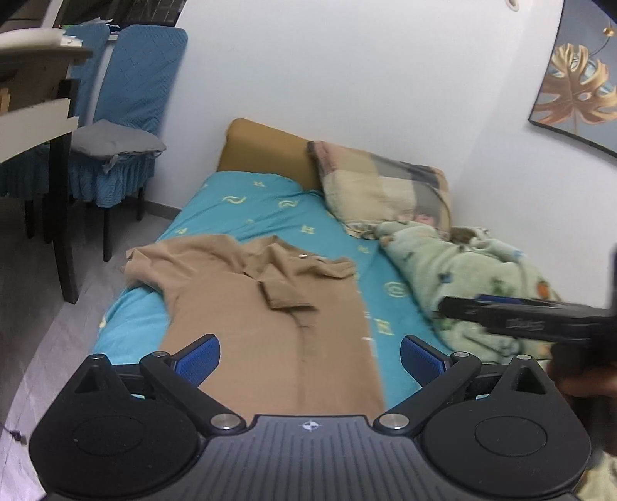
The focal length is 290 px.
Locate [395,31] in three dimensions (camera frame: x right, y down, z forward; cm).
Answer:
(35.8, -100.6, 88.0)

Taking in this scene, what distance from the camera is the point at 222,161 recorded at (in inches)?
40.59

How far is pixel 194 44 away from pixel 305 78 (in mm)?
504

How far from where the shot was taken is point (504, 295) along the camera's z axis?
557 millimetres

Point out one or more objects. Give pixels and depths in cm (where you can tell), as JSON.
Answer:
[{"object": "floor", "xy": [46, 332]}, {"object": "green fleece blanket", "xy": [471, 270], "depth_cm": 62.2}, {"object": "teal bedsheet", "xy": [239, 204], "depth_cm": 76.0}, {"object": "tan shirt", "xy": [270, 308], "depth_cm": 47.3}]

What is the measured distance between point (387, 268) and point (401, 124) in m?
0.715

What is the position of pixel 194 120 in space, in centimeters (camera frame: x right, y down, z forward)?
(-50.1, -61.9, 103.6)

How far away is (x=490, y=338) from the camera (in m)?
0.563

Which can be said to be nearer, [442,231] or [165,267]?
[165,267]

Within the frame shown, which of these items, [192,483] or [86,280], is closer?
[192,483]

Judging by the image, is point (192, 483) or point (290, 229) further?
point (290, 229)

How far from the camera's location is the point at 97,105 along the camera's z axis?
2.770ft

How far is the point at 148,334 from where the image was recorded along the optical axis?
0.345 metres

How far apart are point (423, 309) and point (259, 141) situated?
2.723 feet

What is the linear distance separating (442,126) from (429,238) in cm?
73.1

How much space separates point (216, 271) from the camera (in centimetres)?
48.4

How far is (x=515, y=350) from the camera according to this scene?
1.708 ft

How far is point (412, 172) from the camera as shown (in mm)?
1117
